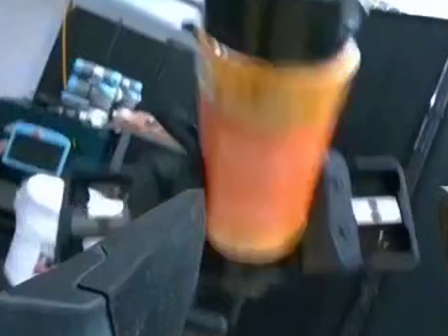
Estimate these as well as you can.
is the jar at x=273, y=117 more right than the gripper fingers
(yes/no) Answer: No
